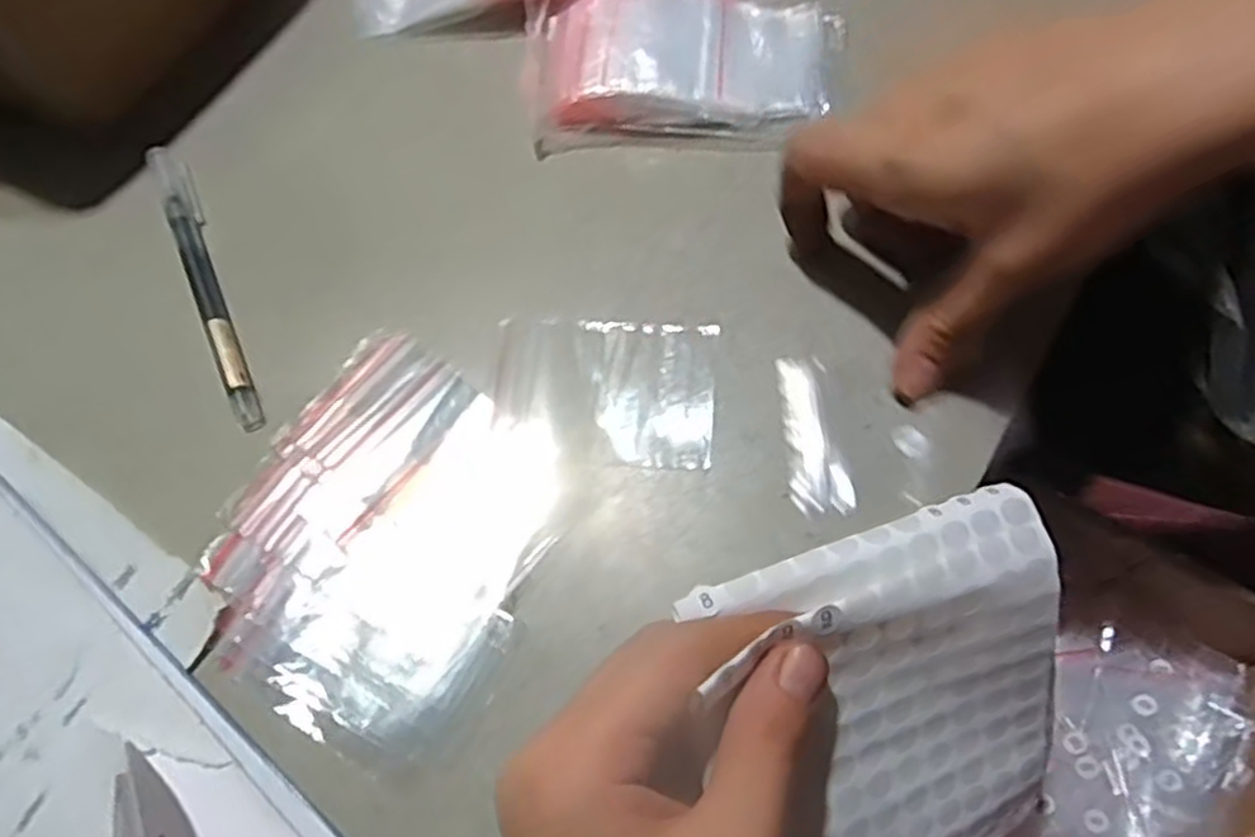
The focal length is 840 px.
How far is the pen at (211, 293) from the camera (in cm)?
35.0
